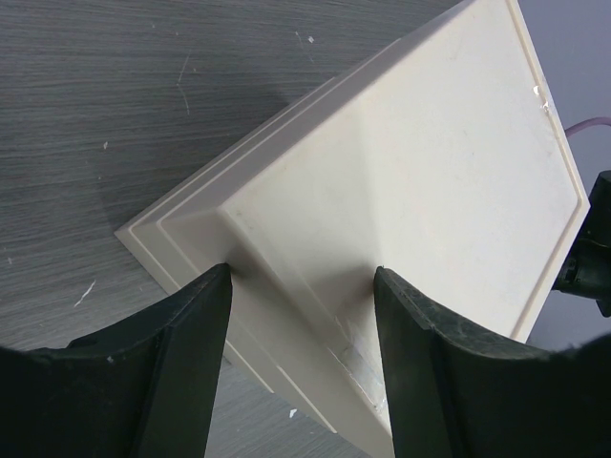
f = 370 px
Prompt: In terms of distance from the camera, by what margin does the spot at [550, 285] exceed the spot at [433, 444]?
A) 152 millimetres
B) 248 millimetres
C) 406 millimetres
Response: A)

